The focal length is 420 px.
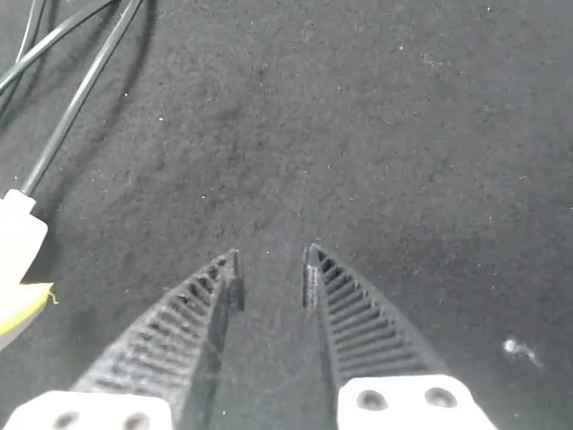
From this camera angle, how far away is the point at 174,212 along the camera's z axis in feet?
0.64

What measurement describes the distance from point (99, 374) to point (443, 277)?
0.465ft

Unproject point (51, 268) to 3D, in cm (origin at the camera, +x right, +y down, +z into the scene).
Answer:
(-10.9, 2.5, 19.4)

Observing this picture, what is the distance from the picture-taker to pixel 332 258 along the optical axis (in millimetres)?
127

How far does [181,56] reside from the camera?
0.21m

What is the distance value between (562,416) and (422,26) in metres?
0.18

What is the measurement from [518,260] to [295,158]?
10.5cm

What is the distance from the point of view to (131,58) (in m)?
0.21

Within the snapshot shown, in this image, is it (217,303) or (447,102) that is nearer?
(217,303)

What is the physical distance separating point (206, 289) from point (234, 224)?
0.08 m

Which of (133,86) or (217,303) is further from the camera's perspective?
(133,86)

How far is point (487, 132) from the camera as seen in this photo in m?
0.19

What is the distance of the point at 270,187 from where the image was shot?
19.4 cm

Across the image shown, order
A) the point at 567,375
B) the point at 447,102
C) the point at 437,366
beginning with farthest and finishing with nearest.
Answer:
the point at 447,102 → the point at 567,375 → the point at 437,366

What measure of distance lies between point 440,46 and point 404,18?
23 mm

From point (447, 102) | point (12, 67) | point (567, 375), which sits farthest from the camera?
point (12, 67)

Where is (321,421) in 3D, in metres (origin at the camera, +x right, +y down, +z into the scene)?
(0.014, 0.084, 0.173)

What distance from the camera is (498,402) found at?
17.0 centimetres

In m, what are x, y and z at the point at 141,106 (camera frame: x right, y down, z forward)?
(-0.071, -0.053, 0.206)

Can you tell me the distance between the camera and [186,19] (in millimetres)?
214

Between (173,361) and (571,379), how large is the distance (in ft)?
0.54

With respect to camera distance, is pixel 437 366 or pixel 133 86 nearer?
pixel 437 366

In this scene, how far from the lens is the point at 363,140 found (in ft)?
0.64
